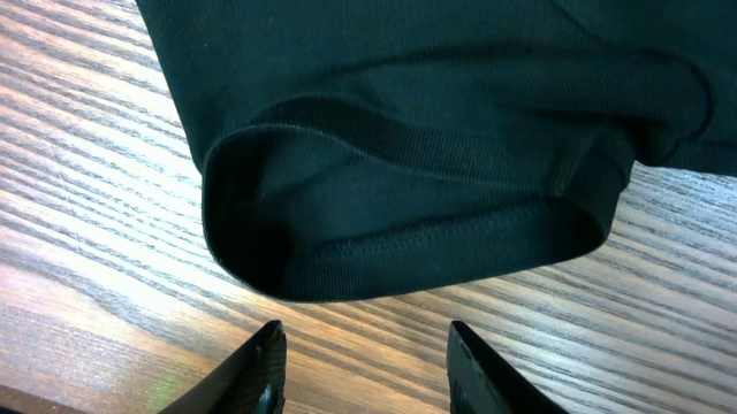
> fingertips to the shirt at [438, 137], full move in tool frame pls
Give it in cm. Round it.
right: 2, up: 4, forward: 4
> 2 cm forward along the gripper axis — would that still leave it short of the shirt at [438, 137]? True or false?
true
